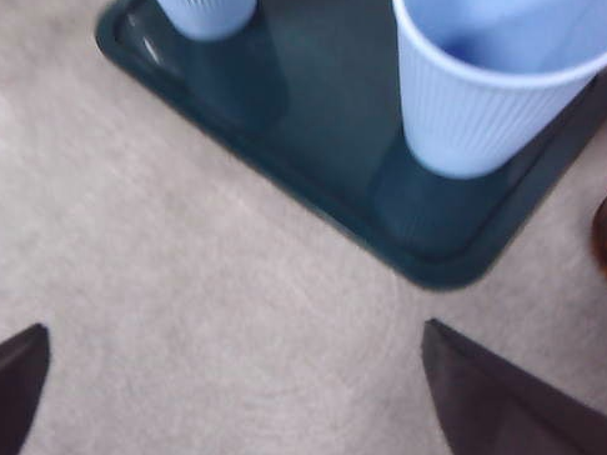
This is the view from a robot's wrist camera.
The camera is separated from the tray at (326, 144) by 306 mm.
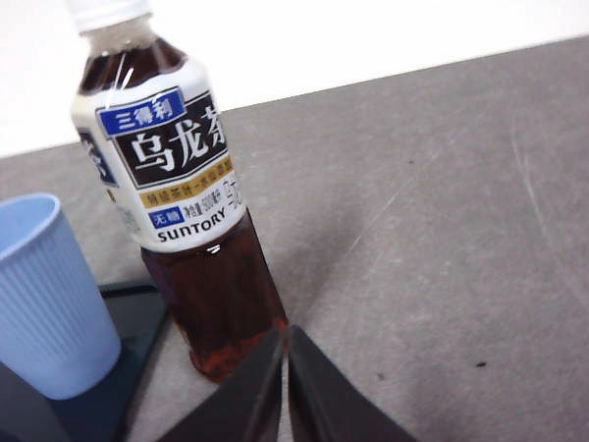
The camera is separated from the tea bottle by 193 mm.
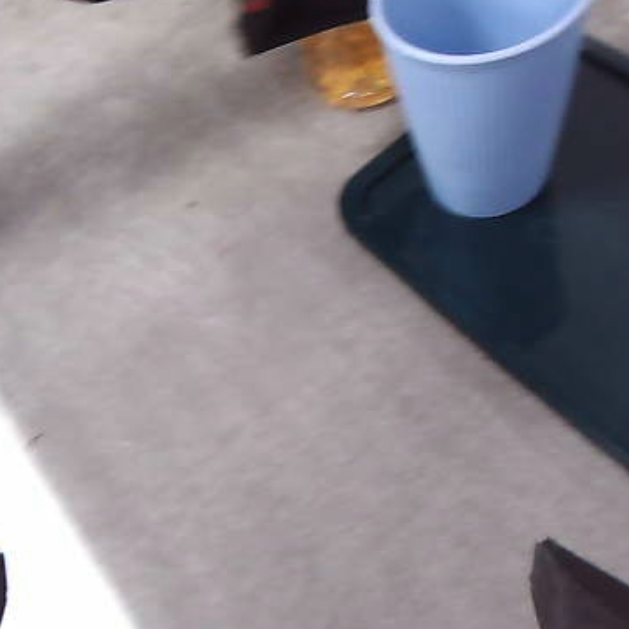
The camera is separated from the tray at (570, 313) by 350 mm.
